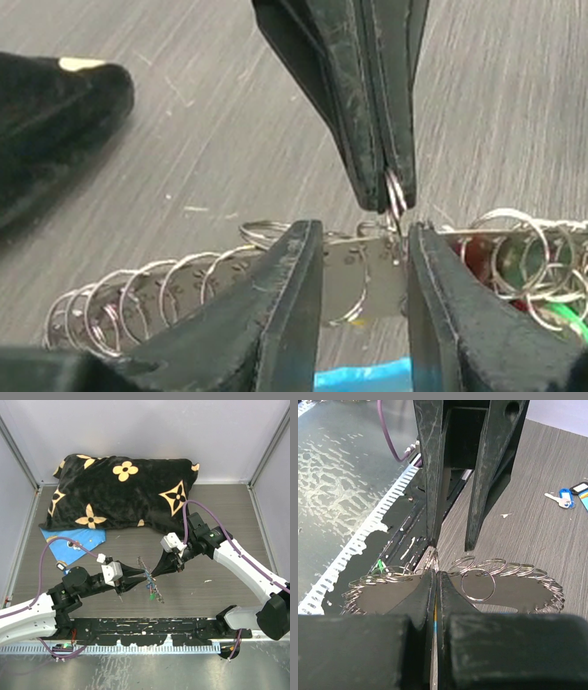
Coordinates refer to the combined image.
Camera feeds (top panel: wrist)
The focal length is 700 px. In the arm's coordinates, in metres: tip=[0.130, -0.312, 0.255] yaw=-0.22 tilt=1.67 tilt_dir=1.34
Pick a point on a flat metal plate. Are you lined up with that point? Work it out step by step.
Flat metal plate: pixel (357, 266)
Where the gripper would land if lowered straight down: (372, 318)
Gap right in the image ≈ -0.003 m
Gap up in the image ≈ 0.009 m
Image right, in the arm's axes = (cos(yaw), sin(yaw)) = (cos(-0.22), sin(-0.22)) = (0.976, -0.218)
Image up, in the arm's axes = (-sin(yaw), cos(yaw)) = (0.218, 0.976)
Move = gap right × image right + gap up × image up = -0.003 × (0.976, -0.218) + 0.009 × (0.218, 0.976) = (-0.001, 0.009) m
New position = tip + move = (0.130, -0.312) + (-0.001, 0.009) = (0.129, -0.303) m
Length of the move = √((-0.001)² + 0.009²) = 0.009 m
Lined up (within 0.02 m)? 0.009 < 0.02, so yes
